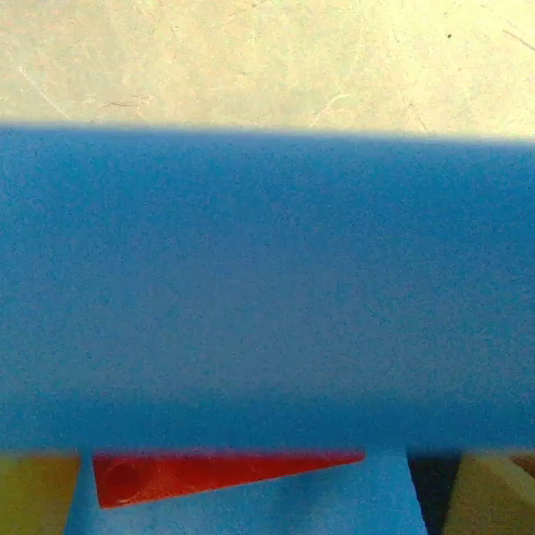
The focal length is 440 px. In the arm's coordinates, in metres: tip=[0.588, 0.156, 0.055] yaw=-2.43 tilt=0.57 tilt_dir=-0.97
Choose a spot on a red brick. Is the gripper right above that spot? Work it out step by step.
Red brick: at (221, 475)
Going straight down, the gripper lands at: (236, 405)
Error right in the picture ≈ -0.004 m
Error up in the picture ≈ -0.011 m
Picture right, in the arm's axes = (cos(yaw), sin(yaw)) = (cos(-2.43), sin(-2.43)) = (-0.757, -0.653)
Picture up, in the arm's axes = (-sin(yaw), cos(yaw)) = (0.653, -0.757)
Move = error right × picture right + error up × picture up = -0.004 × (-0.757, -0.653) + (-0.011) × (0.653, -0.757) = (-0.004, 0.011) m
Goal = tip + move = (0.588, 0.156) + (-0.004, 0.011) = (0.584, 0.167) m
Distance to move = √((-0.004)² + 0.011²) = 0.012 m
Lined up (within 0.02 m)? 0.012 < 0.02, so yes
